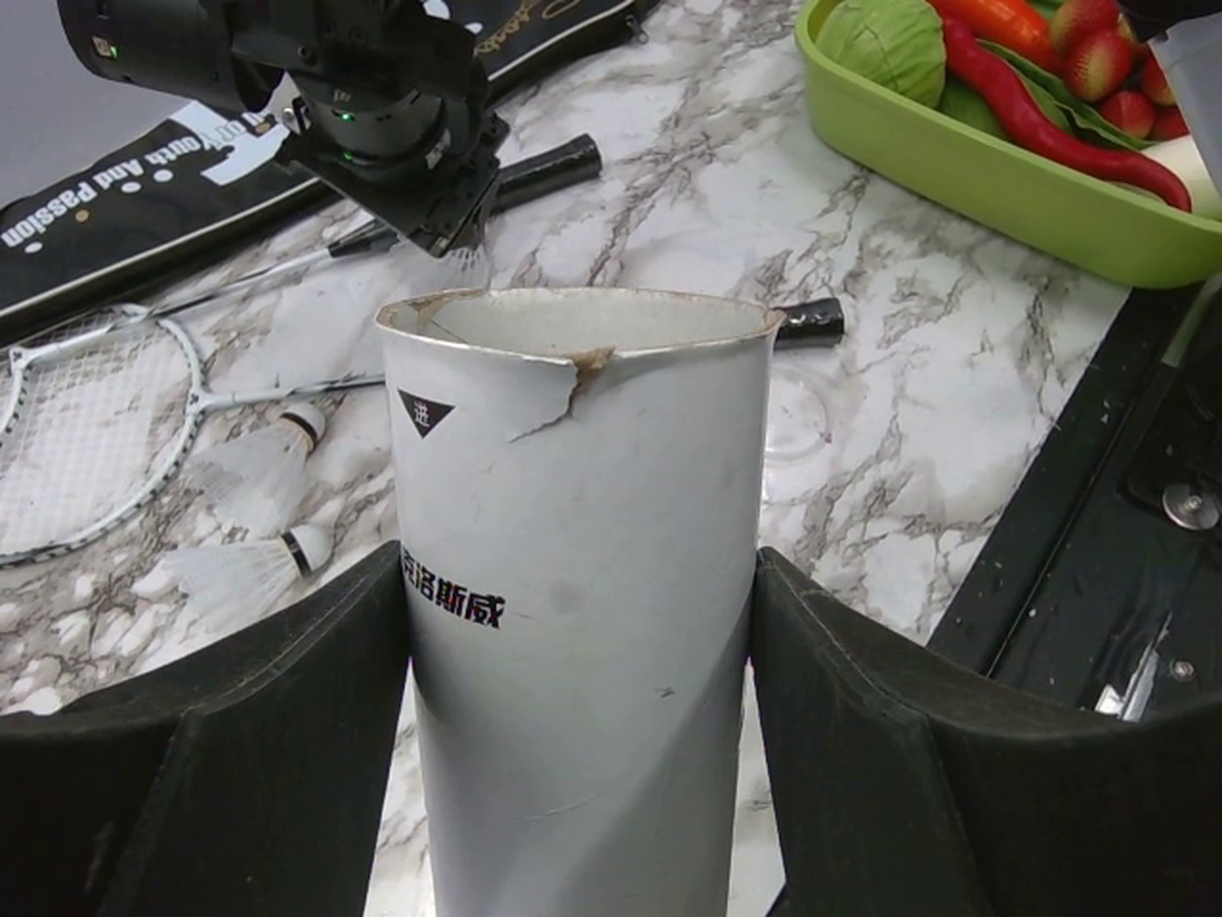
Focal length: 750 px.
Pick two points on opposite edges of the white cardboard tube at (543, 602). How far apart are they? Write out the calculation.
True size ≈ 5.7 cm
Opposite edges: (409, 602), (749, 602)
Apparent size = 749 − 409 = 340 px
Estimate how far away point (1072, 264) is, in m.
0.516
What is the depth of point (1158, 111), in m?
0.499
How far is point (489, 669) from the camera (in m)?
0.113
